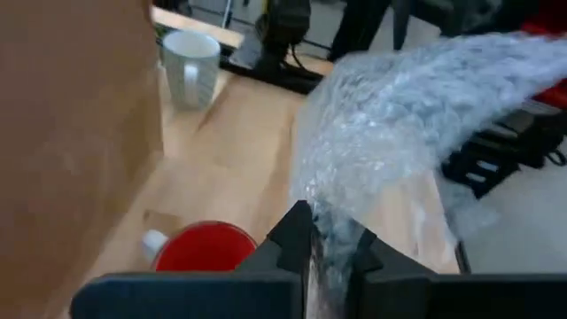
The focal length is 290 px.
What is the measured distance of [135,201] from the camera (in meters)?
0.35

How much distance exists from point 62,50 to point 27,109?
0.04 meters

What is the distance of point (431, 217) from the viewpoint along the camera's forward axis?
45.7 centimetres

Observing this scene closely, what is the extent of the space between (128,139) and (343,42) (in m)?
0.79

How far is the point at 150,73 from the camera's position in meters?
0.31

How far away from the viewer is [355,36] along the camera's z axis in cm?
88.8

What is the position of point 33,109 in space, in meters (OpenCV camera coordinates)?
(-0.163, -0.034, 0.183)

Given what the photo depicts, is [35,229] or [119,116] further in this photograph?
[119,116]

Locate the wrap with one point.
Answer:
(400, 115)

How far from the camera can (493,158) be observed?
62.3cm

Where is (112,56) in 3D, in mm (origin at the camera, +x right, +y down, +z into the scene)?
(-146, -89, 240)

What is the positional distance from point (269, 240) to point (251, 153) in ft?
1.28

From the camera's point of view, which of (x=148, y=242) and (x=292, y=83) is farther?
(x=292, y=83)

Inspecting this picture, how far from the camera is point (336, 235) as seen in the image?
0.08 metres

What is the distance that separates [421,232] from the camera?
43.3cm

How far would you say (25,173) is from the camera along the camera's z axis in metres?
0.19

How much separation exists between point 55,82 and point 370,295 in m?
0.23

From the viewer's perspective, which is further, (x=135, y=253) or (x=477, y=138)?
(x=477, y=138)
